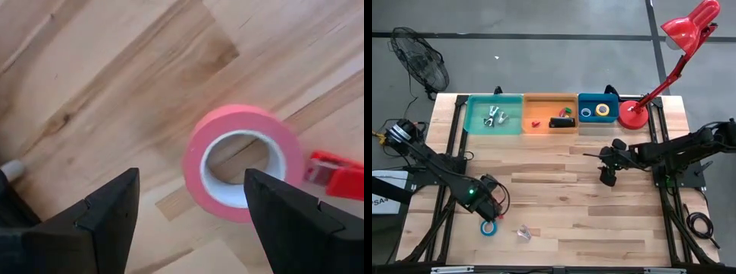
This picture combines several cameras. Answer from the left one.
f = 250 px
depth to the point at (158, 139) = 0.156 m.
dist the point at (281, 167) to the point at (170, 259) = 0.107 m.
the point at (343, 205) distance from viewpoint = 0.161 m.
depth to the point at (281, 167) = 0.134 m.
